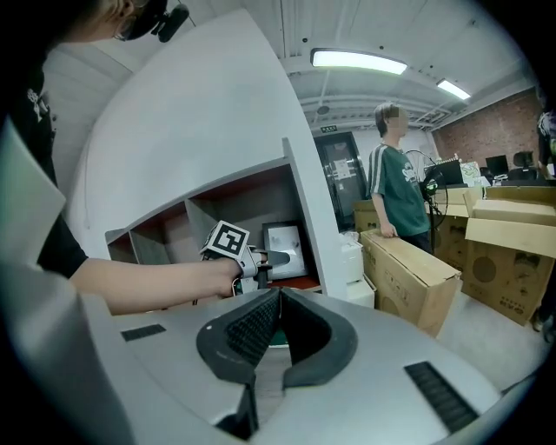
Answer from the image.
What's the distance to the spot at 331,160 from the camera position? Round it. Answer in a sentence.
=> The depth of the spot at 331,160 is 284 cm.
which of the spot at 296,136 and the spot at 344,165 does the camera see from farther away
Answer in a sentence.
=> When the spot at 296,136 and the spot at 344,165 are compared by camera distance, the farther is the spot at 344,165.
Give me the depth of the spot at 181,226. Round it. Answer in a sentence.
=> The depth of the spot at 181,226 is 42 cm.
